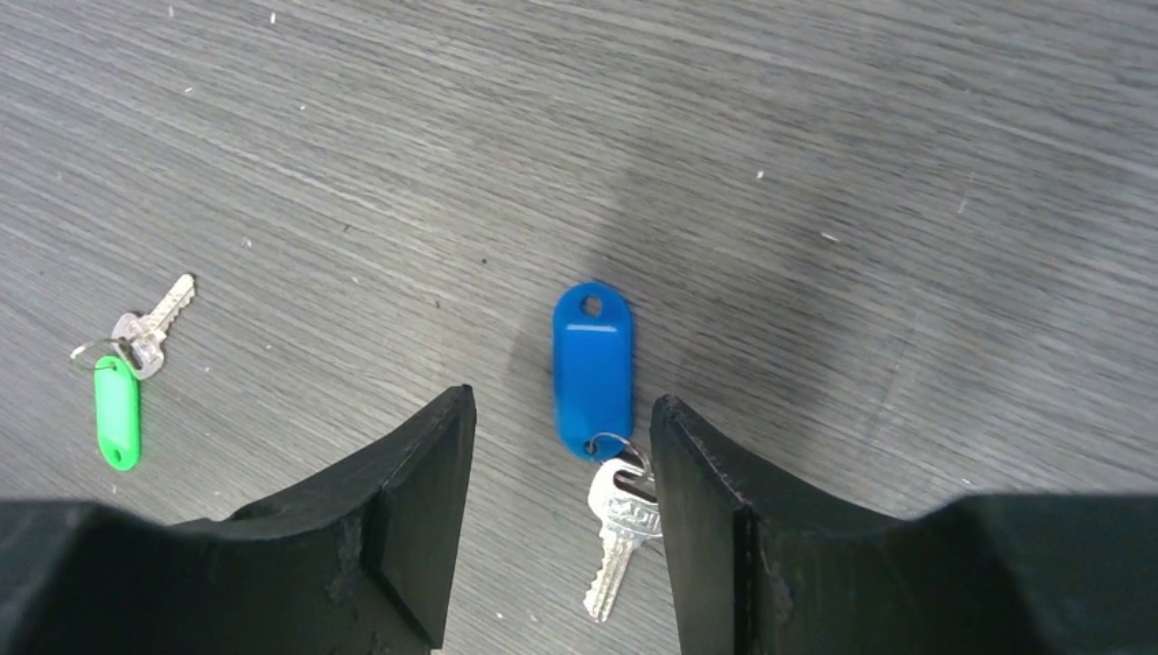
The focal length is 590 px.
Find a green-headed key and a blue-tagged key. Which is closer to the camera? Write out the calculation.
Green-headed key: at (114, 381), depth: about 22.9 cm
Blue-tagged key: at (593, 328), depth: about 15.3 cm
Depths: 15.3 < 22.9
Closer: blue-tagged key
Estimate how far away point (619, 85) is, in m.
0.147
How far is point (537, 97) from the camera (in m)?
0.155
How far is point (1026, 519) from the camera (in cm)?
3.4
